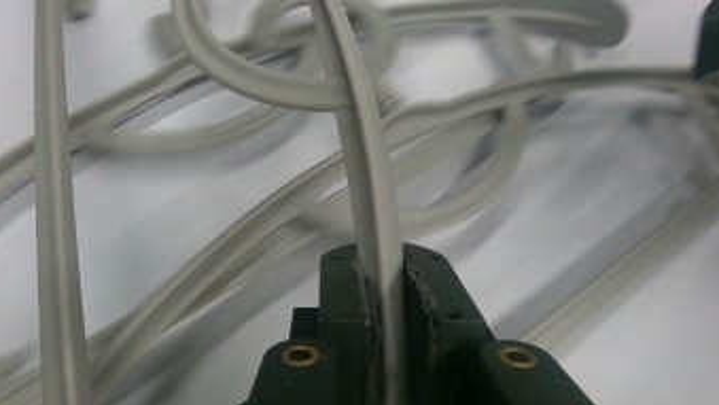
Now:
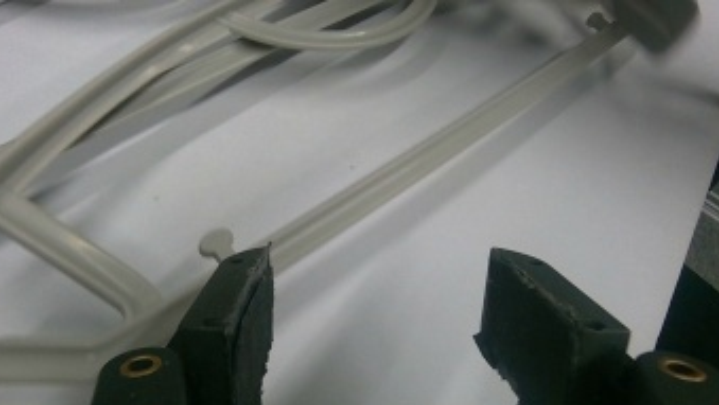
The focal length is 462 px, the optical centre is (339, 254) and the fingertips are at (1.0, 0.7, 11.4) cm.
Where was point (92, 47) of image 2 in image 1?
[152, 205]
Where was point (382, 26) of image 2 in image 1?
[457, 201]
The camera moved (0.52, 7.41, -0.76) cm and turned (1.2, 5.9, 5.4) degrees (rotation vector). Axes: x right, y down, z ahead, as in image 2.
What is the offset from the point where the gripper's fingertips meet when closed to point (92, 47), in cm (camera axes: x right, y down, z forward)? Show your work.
In image 1: (152, 205)
Lens distortion: small
Corrected for the turn = (152, 205) rotated by (-1.2, -5.9, -5.4) degrees = (91, 234)
Parallax in y = 234 - 47 = 187 px
Pixels from centre = 234 - 254 = -20 px
Depth = (focal length * move down - pixels from centre * move ahead) / parallax = (462 * 7.41 - (-20) * (-0.76)) / 187 = (3423.42 - 15.2) / 187 = 3408.22 / 187 = 18.2 cm
Right of the camera: about -9.9 cm
Down from the camera: about -8.3 cm
Offset = (right, down, depth) - fingertips = (-9.9, -8.3, 18.2) - (1.0, 0.7, 11.4) = (-10.9, -9.0, 6.8) cm
Between the fingers? no
